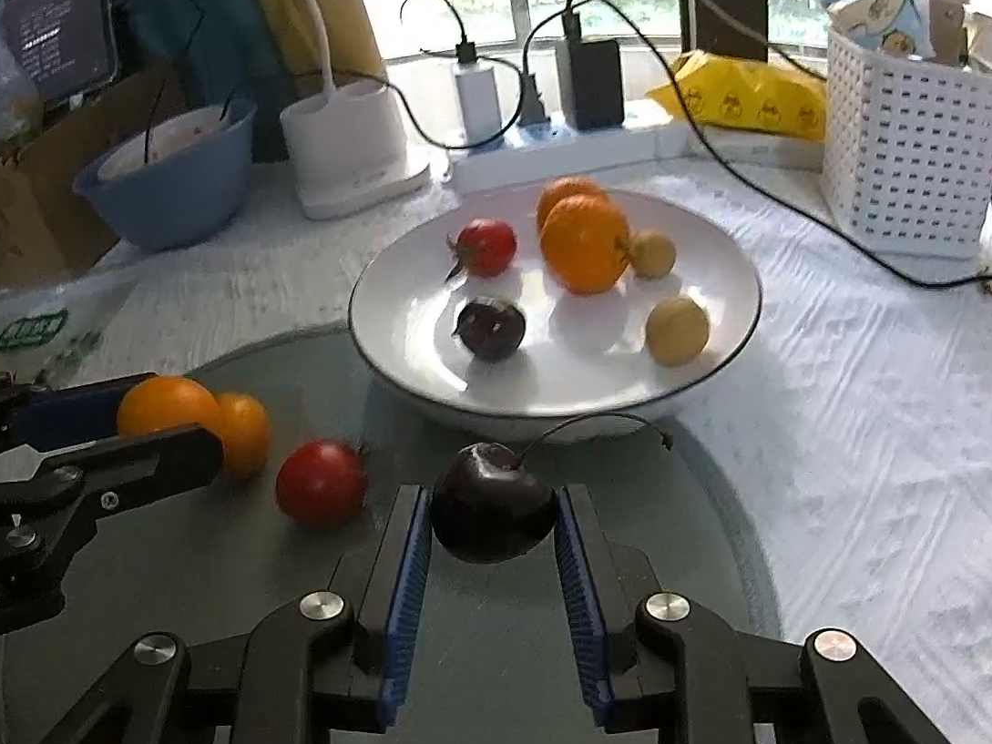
Prompt: Would the right arm have the shorter reach to the white plate at (x=726, y=322), if arms stood at the photo's left and right edges?
A: yes
B: no
Response: A

Prompt: Taking the top-left corner as the origin, which would have the minimum y pixel coordinate, the dark cherry at (x=493, y=514) or the small red tomato at (x=486, y=245)?
A: the dark cherry
B: the small red tomato
Response: B

Prompt: Would the small red tomato at (x=486, y=245) need a longer hook than the dark cherry at (x=493, y=514) to pull it in to the camera?
A: yes
B: no
Response: A

